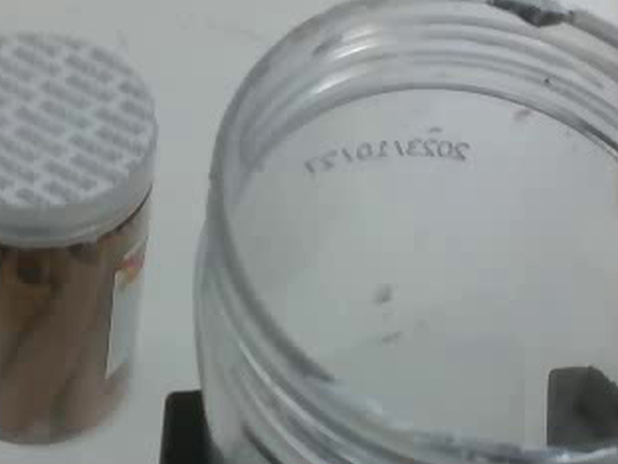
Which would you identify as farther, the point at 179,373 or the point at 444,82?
the point at 179,373

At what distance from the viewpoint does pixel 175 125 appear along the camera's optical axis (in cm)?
47.8

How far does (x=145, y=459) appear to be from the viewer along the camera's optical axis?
0.379 meters

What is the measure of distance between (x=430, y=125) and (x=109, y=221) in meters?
0.143

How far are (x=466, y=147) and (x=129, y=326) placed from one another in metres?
0.200

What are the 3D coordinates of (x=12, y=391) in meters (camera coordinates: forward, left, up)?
(0.354, 0.089, -0.048)

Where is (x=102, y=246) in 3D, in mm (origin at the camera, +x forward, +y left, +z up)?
(309, 54, -4)

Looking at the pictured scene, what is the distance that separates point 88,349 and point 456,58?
198 millimetres

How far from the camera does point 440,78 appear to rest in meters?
0.177

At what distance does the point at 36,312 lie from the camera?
1.061 ft

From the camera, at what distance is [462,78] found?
0.177 meters

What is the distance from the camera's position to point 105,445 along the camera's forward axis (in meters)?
0.381

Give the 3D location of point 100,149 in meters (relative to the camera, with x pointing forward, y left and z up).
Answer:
(0.303, 0.053, 0.021)

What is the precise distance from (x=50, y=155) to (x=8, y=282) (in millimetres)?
38

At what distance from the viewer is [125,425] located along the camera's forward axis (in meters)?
0.386

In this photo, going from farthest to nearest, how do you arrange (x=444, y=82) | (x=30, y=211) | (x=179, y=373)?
(x=179, y=373)
(x=30, y=211)
(x=444, y=82)

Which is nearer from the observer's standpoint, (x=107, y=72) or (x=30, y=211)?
(x=30, y=211)

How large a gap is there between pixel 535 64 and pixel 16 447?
252 millimetres

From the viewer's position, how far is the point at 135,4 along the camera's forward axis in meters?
0.519

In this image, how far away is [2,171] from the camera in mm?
293

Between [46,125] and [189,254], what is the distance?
138mm

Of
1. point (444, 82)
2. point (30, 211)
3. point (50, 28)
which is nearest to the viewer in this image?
point (444, 82)

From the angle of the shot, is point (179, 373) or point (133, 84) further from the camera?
point (179, 373)
